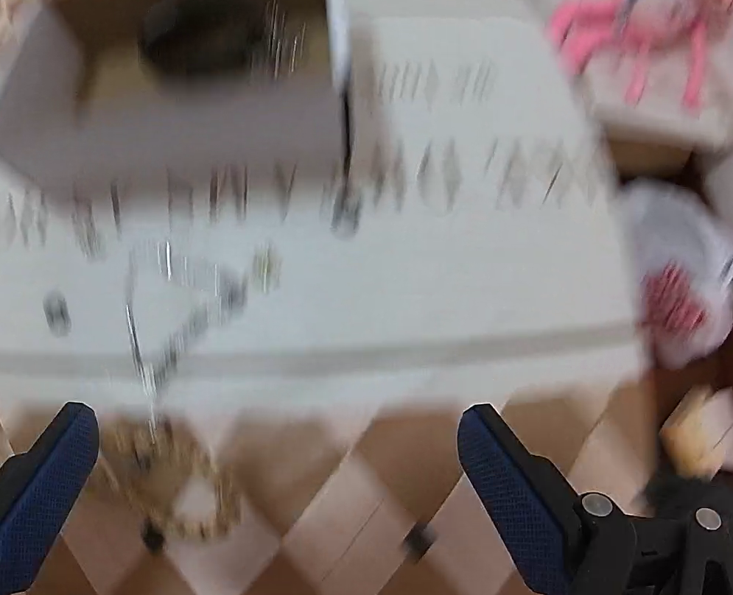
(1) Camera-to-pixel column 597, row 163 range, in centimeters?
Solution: 23 cm
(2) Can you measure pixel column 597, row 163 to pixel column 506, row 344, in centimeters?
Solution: 12 cm
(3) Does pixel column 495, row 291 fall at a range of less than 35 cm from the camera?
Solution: Yes
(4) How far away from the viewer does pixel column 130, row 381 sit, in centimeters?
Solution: 19 cm
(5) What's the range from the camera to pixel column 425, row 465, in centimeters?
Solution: 19 cm
